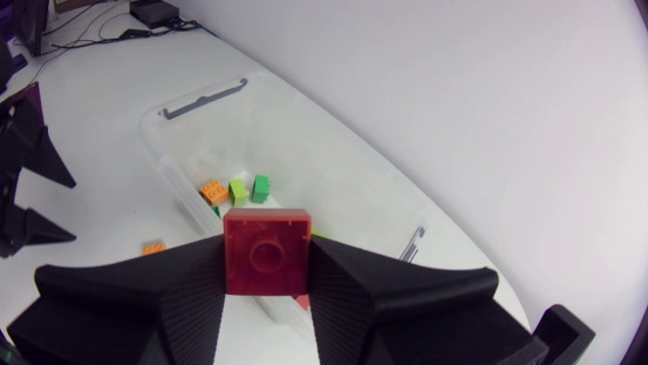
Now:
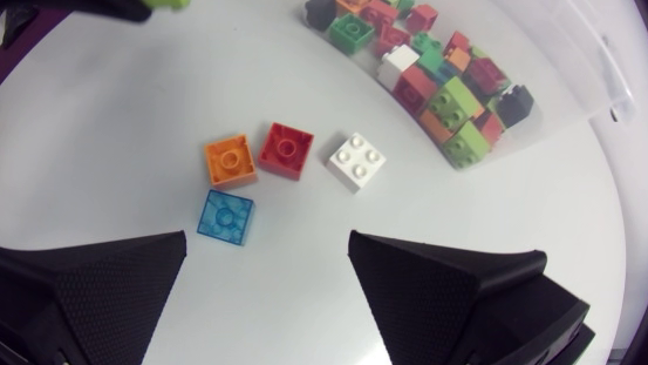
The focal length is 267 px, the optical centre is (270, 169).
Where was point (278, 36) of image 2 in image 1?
[162, 223]
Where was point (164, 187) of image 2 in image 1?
hidden
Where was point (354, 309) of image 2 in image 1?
out of view
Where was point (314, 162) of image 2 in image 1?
hidden
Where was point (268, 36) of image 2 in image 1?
[156, 222]
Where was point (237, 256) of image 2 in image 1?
hidden
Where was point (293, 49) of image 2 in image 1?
[170, 236]
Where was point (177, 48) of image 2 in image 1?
[97, 220]
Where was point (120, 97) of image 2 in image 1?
[60, 251]
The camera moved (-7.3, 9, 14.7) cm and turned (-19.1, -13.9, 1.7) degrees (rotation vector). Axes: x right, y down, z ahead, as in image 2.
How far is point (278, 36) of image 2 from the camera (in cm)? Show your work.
In image 1: (162, 223)
Lens distortion: too large to triangulate
Estimated depth ≈ 25.3 cm
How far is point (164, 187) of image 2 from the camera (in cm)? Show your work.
In image 1: hidden, so can't triangulate
Estimated depth ≈ 20.6 cm
